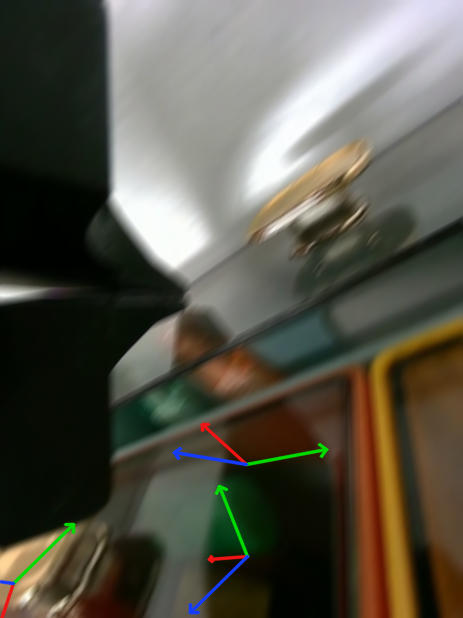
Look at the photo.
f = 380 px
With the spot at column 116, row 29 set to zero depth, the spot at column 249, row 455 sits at -4 cm.
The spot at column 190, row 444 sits 11 cm from the camera.
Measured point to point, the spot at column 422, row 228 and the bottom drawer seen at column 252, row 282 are 7 cm apart.
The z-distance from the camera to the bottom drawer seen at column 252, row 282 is 18 cm.
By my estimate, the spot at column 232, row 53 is 13 cm from the camera.
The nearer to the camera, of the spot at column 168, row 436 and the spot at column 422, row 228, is the spot at column 168, row 436.
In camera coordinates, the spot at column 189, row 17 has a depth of 12 cm.
